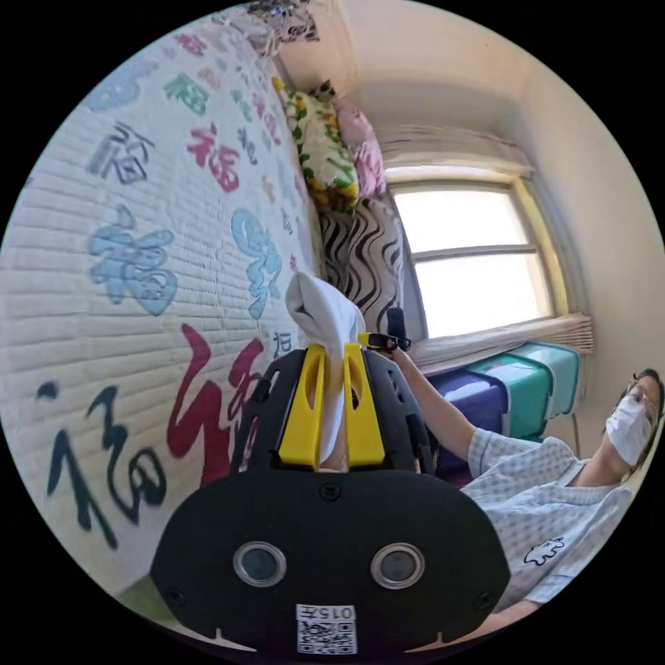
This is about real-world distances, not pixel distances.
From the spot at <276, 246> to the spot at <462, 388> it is 1.08 m.
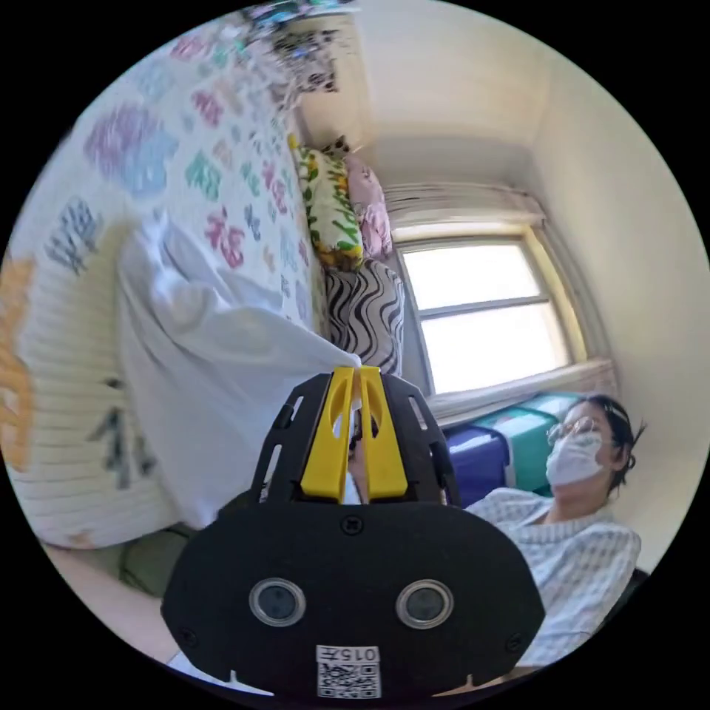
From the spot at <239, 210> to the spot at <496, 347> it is 2.17 m.
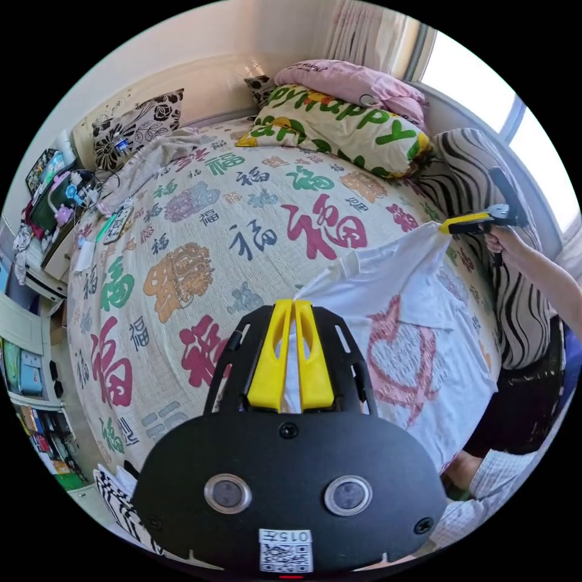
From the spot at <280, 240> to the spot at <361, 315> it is 0.28 m.
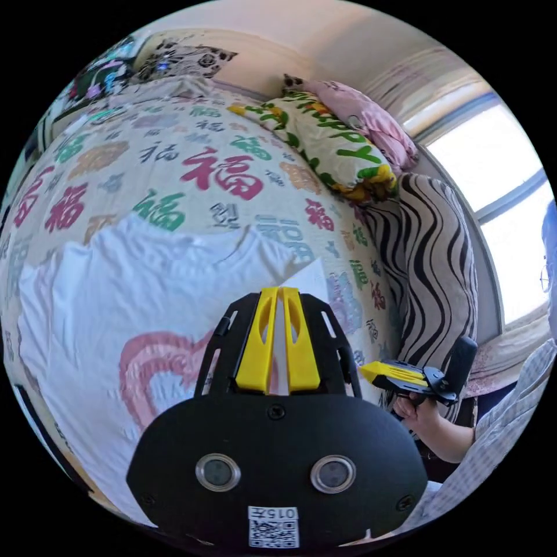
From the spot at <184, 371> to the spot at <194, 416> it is 0.23 m.
